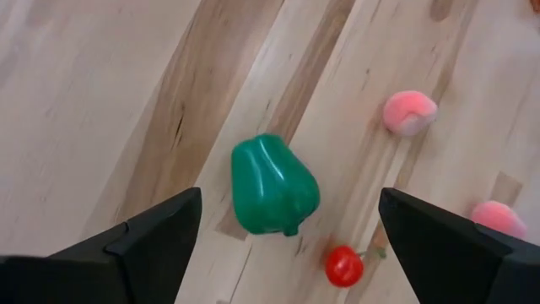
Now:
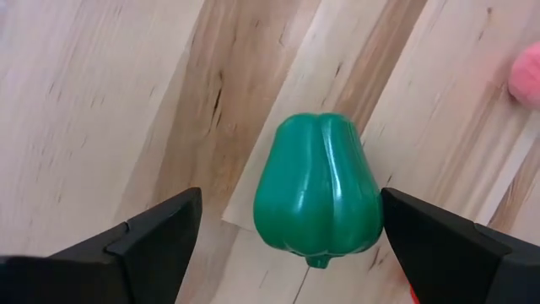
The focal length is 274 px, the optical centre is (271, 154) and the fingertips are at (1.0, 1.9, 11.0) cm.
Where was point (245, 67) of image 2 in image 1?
[200, 102]
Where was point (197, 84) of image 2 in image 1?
[164, 113]
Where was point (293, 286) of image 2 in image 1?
[235, 271]
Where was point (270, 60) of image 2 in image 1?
[219, 97]
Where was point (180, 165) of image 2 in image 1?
[148, 174]
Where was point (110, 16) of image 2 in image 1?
[100, 63]
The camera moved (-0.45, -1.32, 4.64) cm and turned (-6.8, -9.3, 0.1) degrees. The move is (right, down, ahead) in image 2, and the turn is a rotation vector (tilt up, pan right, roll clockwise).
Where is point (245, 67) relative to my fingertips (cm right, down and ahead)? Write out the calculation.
Match in image 1: (200, 102)
Lens distortion: small
Without the rotation = (200, 102) rotated by (6.8, 9.3, -0.1) degrees = (244, 69)
Shift in y = 69 - 67 = 2 px, too small to triangulate
Depth ≈ 12.0 cm
Right of the camera = (x - centre x) × depth / focal length = (245 - 271) × 12.0 / 274 = -1.1 cm
Down from the camera = (y - centre y) × depth / focal length = (67 - 154) × 12.0 / 274 = -3.8 cm
From the fingertips = (right, down, depth) - fingertips = (-1.1, -3.8, 12.0) - (1.0, 1.9, 11.0) = (-2.1, -5.7, 1.0) cm
If I closed now, would that point be between the fingertips? no
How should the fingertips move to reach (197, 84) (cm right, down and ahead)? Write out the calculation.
Match in image 1: (164, 113)
Lens distortion: small
Without the rotation = (164, 113) rotated by (6.8, 9.3, -0.1) degrees = (211, 82)
Shift in x = 211 - 197 = 14 px
Pixels from centre = 211 - 271 = -60 px
Depth = (focal length × move right - pixels from centre × move ahead) / shift = (274 × (-0.45) - (-60) × 4.64) / 14 = (-123.3 - (-278.4)) / 14 = 155.1 / 14 = 11.1 cm
Right of the camera = (x - centre x) × depth / focal length = (197 - 271) × 11.1 / 274 = -3.0 cm
Down from the camera = (y - centre y) × depth / focal length = (84 - 154) × 11.1 / 274 = -2.8 cm
From the fingertips = (right, down, depth) - fingertips = (-3.0, -2.8, 11.1) - (1.0, 1.9, 11.0) = (-4.0, -4.7, 0.1) cm
If I closed now, would that point be between the fingertips? no
